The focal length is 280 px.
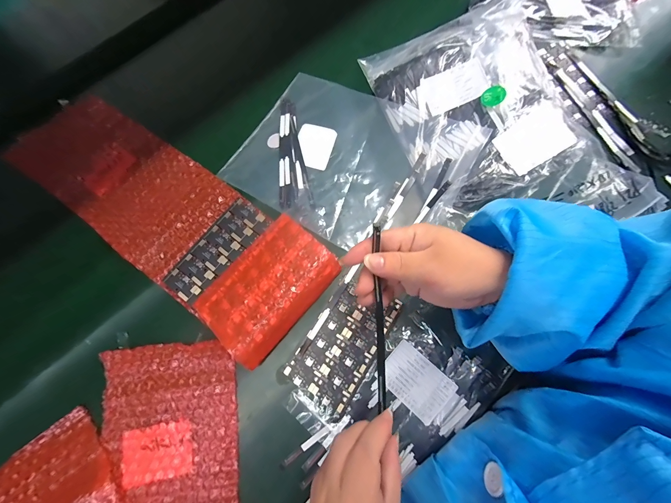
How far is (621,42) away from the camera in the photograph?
389mm

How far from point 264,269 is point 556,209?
27.4 centimetres

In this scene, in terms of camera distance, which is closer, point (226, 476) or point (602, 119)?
point (226, 476)

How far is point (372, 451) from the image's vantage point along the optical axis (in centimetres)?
18.7

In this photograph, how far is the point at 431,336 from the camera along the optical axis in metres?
0.304

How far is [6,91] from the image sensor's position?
891mm

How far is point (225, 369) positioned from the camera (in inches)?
12.10

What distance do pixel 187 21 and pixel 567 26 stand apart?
62.6 centimetres

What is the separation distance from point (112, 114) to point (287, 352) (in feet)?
1.360

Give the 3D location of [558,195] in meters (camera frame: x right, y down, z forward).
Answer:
(0.241, -0.061, 0.305)

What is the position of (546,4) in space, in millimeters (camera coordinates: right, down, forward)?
(304, -355, 406)

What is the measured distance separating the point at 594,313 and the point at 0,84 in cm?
149.9

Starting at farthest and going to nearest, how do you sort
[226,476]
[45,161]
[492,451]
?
[45,161] > [226,476] > [492,451]

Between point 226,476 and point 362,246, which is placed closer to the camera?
point 362,246

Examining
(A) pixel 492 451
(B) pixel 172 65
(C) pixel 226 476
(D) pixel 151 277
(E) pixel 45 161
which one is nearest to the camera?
(A) pixel 492 451

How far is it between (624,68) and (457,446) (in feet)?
1.762

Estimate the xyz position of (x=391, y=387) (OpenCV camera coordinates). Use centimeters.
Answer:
(5.9, 14.3, 29.6)

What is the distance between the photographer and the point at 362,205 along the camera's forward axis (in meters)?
0.350

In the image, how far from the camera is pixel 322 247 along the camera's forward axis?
315 millimetres

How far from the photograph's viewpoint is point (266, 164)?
367 mm

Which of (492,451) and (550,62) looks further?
(550,62)

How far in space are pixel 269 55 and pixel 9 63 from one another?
3.278 ft

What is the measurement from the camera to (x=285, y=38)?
53.5 centimetres
